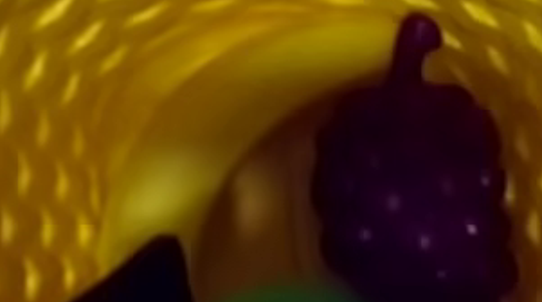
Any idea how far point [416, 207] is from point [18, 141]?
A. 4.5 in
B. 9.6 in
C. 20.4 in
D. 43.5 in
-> A
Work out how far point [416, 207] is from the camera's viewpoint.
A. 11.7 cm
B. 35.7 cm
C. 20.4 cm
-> C
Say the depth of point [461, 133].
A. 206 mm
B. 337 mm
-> A
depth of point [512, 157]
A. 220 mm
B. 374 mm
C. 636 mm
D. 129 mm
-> A
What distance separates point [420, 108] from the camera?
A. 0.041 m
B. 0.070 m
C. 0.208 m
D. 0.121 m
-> C
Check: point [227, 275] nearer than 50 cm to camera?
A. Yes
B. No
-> A
